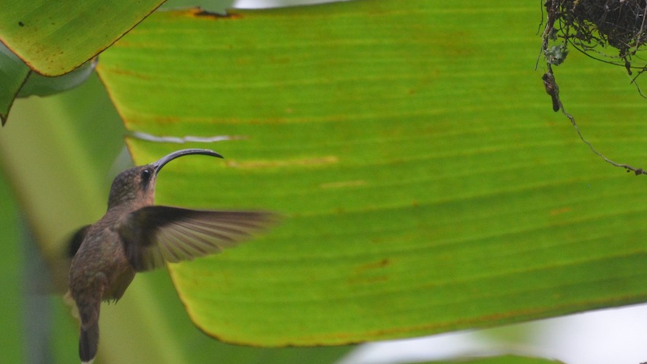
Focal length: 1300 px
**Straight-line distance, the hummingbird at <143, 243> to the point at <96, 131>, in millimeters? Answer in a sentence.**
Taking depth into account, the hummingbird at <143, 243> and the point at <96, 131> are 128 mm apart.

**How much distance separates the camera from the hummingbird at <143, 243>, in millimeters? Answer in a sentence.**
The distance from the camera to the hummingbird at <143, 243> is 631 mm.

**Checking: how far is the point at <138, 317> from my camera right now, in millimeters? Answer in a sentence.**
The distance from the camera to the point at <138, 317> comes out to 708 mm.

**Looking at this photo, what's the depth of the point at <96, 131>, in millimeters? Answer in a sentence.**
The camera sees the point at <96, 131> at a depth of 738 mm.

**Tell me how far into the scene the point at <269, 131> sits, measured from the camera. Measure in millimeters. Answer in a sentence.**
Looking through the camera, the point at <269, 131> is about 666 mm away.

